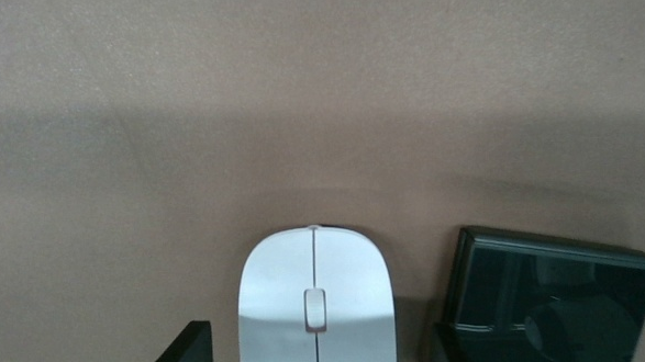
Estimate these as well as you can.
**Question:** In a frame centered on the glossy black phone at 555,309 with image x pointing right, is the x coordinate of the white mouse at 313,335 negative or positive?
**Answer:** negative

**Question:** Which side should I shove the glossy black phone at 555,309 from, left or right, so it slides out of the frame across the more distant side edge?
**Answer:** right

